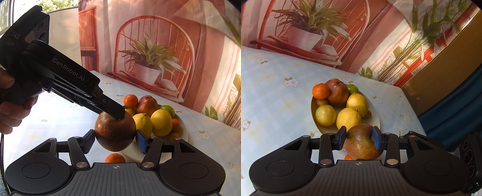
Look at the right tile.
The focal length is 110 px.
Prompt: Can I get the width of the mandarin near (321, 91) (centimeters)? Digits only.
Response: 3.7

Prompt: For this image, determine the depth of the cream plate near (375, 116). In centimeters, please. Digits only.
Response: 30.5

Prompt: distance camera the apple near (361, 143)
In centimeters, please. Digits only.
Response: 12.4

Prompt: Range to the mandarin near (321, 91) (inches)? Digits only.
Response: 8.3

